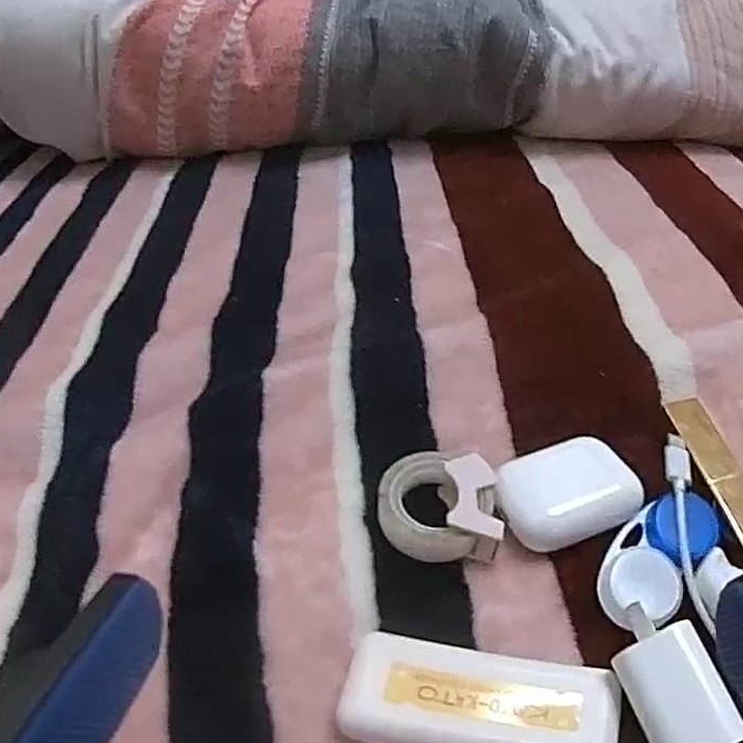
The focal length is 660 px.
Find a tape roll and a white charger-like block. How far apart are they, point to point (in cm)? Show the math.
Tape roll: pixel (469, 533), depth ≈ 22.5 cm
White charger-like block: pixel (671, 683), depth ≈ 16.8 cm
Difference in the image plane ≈ 6.6 cm
Depth difference = 22.5 − 16.8 = 5.7 cm
Distance = √(difference in the image plane² + depth difference²) = √(6.6² + 5.7²) = 8.7 cm
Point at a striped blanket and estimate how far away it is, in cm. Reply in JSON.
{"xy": [69, 373], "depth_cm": 29.0}
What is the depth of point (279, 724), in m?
0.183
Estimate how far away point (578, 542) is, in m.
0.239
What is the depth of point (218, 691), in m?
0.188
